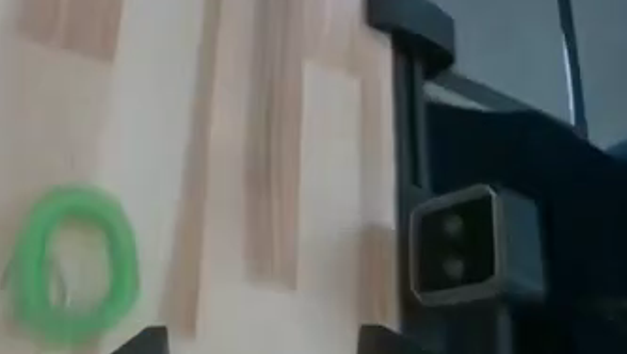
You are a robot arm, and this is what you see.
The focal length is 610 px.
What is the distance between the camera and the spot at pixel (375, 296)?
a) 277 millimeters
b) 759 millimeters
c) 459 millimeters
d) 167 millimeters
a
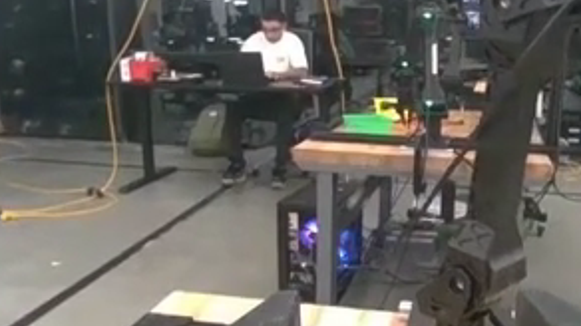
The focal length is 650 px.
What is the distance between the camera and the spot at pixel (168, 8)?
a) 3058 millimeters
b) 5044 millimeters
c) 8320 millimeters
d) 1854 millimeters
b
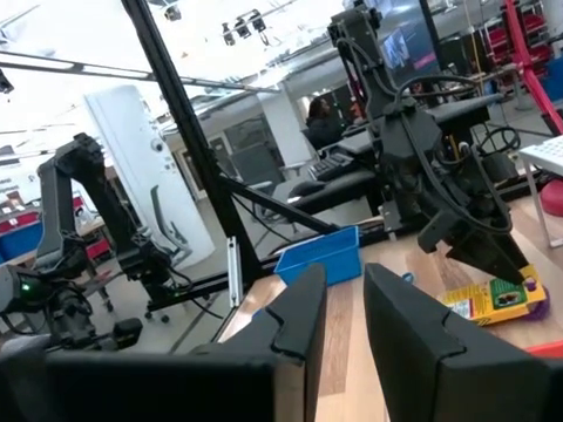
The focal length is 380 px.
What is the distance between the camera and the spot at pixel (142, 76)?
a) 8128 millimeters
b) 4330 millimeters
b
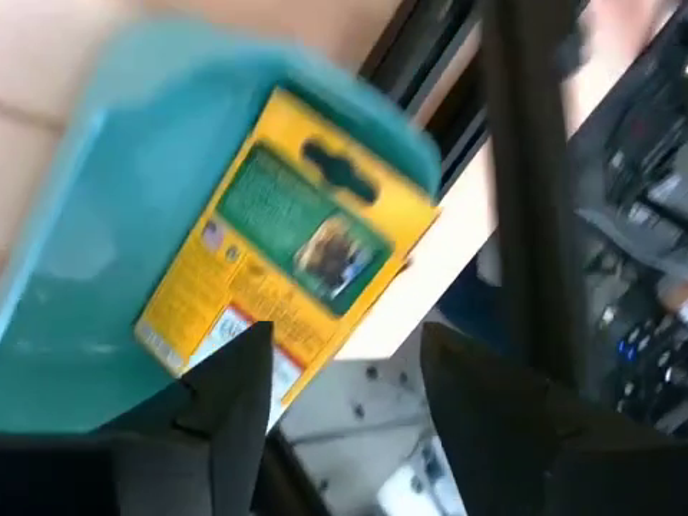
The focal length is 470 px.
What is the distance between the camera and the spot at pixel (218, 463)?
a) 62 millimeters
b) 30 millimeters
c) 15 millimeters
a
